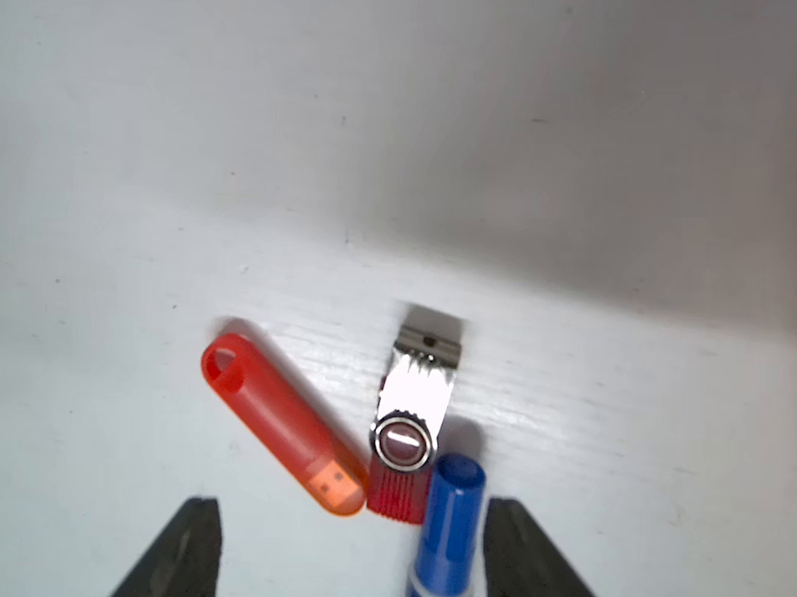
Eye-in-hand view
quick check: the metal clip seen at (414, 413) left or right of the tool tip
The metal clip seen at (414, 413)? right.

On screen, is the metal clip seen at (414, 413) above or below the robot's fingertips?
The metal clip seen at (414, 413) appears above the robot's fingertips in the shot.

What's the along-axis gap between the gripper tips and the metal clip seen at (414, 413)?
Around 4.4 cm forward.

